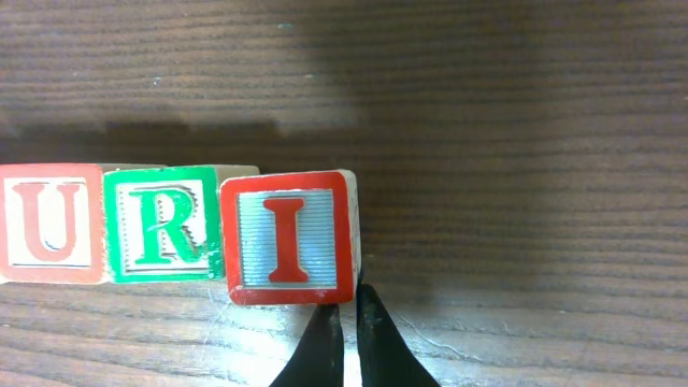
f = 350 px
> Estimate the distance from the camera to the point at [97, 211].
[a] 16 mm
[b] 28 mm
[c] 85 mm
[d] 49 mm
c
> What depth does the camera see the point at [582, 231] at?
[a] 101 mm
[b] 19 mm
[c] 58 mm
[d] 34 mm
a
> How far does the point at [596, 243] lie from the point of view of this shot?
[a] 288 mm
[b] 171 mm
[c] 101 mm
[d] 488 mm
c
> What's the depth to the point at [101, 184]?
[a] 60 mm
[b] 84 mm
b
